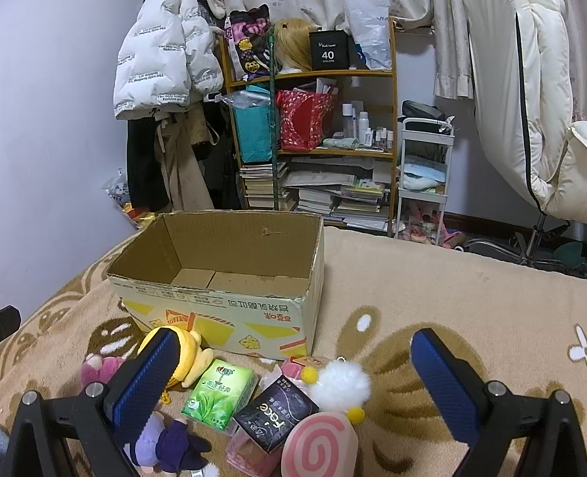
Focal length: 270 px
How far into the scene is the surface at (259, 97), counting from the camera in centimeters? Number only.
99.6
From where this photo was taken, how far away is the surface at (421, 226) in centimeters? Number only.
114.5
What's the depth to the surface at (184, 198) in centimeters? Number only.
126.3
